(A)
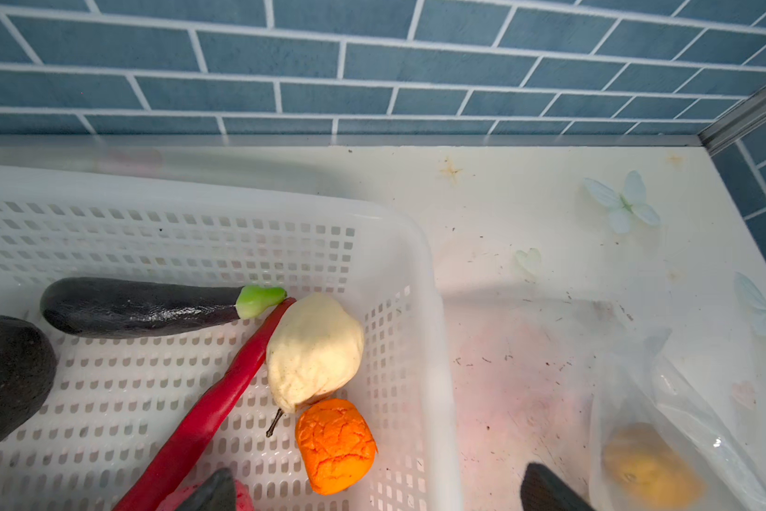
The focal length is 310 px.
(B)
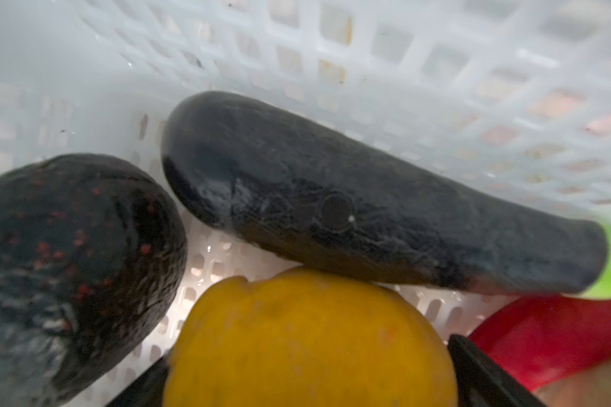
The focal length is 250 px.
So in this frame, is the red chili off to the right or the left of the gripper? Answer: right
